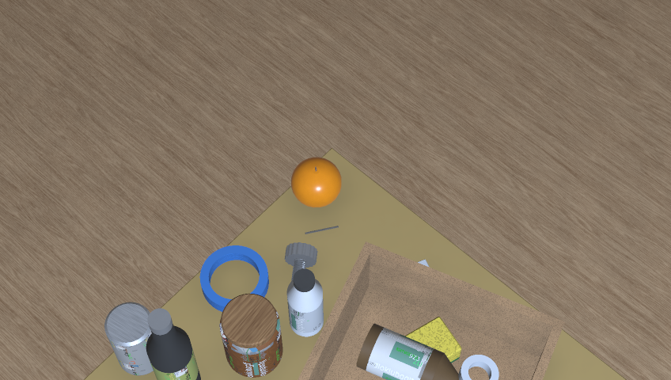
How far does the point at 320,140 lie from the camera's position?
2.700 m

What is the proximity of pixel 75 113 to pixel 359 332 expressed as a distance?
1236 millimetres

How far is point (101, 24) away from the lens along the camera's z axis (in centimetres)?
286.1

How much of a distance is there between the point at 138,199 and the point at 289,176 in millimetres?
338

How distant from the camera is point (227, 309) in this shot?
1.635 meters

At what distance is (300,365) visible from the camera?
172.8cm

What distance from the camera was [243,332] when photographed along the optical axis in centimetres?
161.9

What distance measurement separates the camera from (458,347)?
169.6cm

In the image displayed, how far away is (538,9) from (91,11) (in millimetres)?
1088

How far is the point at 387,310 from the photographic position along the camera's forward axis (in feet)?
5.796

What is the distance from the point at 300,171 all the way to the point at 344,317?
0.255 meters

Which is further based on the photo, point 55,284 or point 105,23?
point 105,23

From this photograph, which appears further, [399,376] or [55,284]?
[55,284]

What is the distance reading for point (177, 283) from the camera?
2.527m

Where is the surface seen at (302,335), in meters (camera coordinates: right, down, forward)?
(-0.048, 0.214, 1.746)

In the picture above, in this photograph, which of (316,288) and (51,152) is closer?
(316,288)

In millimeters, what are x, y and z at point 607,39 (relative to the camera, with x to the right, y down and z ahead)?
(651, -359, 2835)
